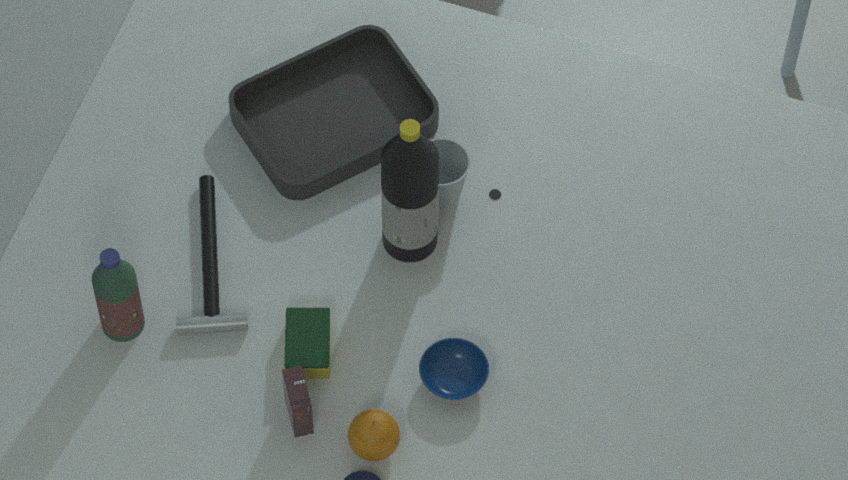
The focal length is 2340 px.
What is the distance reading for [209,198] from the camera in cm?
371.6

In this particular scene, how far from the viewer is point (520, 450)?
3510mm

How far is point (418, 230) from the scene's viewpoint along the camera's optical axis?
3.607 meters

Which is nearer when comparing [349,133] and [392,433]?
[392,433]

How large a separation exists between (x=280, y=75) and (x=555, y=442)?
0.792m

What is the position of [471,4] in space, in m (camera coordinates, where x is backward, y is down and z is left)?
(-4.789, -0.483, -0.097)

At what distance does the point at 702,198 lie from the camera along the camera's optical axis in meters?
3.751

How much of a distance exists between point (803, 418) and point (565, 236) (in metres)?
0.478

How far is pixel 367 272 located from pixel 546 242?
0.948 ft

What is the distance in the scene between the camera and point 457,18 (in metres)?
3.940

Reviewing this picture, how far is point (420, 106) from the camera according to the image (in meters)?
3.840

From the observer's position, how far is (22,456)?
350.0 cm

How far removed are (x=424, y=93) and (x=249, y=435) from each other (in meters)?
0.663

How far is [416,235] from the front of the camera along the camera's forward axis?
361.7cm

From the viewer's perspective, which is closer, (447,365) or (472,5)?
(447,365)

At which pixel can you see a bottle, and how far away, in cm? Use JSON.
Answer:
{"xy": [409, 194], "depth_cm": 351.7}

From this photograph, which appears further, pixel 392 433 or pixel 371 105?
pixel 371 105

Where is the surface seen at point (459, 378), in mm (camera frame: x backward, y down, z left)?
(-3570, 212, -54)
